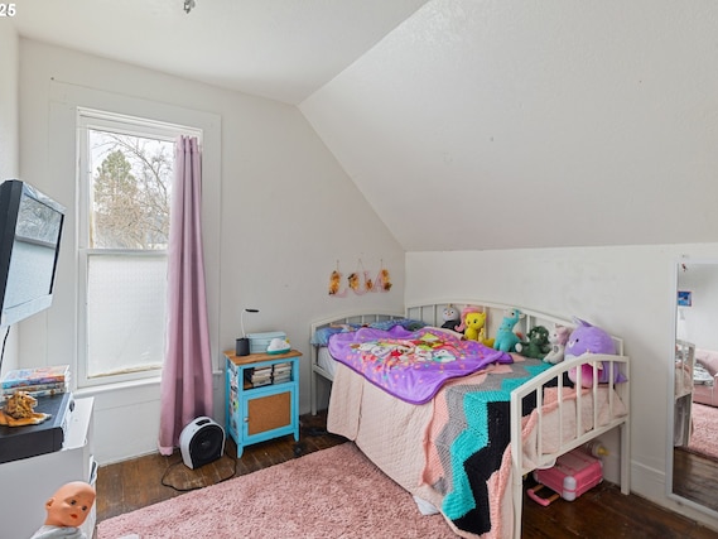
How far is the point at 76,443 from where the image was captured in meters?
1.36

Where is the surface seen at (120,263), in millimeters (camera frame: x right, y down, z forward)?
(-1572, -41, 2458)

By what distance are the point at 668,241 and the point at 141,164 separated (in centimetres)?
322

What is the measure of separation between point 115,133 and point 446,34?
2.12 m

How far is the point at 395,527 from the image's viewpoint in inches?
69.1

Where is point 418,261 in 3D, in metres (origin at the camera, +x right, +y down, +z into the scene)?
(0.59, -0.07, 3.65)

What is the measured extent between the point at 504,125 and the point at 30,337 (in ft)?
9.59

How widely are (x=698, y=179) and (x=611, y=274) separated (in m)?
0.71

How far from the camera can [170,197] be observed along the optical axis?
255 cm

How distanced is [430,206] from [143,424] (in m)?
2.56

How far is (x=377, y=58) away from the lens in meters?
2.16

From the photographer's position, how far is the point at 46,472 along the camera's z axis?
130 cm

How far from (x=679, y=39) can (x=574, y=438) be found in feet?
5.62

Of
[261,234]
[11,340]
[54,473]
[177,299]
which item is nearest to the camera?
[54,473]

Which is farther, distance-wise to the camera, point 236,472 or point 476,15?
point 236,472

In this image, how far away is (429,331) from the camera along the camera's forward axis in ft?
10.0

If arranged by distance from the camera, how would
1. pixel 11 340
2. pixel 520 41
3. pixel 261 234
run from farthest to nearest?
pixel 261 234
pixel 11 340
pixel 520 41

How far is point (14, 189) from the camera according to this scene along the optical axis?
111 cm

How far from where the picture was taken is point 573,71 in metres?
1.61

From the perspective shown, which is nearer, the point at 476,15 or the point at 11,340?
the point at 476,15

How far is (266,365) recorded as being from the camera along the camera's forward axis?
2555 millimetres

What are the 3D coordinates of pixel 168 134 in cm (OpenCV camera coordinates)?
(-132, -94, 258)

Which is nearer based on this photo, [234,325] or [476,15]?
[476,15]
